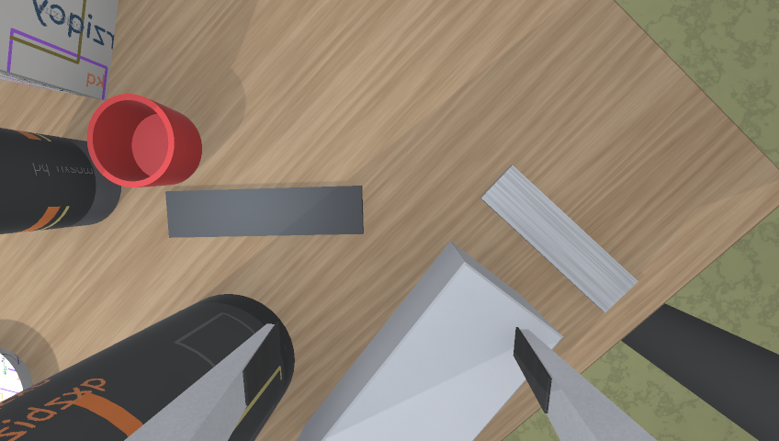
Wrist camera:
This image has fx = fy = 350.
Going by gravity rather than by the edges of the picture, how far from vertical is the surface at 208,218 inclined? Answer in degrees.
90

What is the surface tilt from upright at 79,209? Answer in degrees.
0

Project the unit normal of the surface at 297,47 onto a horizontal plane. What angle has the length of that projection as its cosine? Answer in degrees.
90

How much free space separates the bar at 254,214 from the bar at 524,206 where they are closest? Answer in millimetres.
58

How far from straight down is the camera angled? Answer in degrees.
6

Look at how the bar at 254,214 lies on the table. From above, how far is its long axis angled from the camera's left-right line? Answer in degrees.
2

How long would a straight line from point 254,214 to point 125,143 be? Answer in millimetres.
74

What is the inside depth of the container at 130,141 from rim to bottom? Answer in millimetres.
21

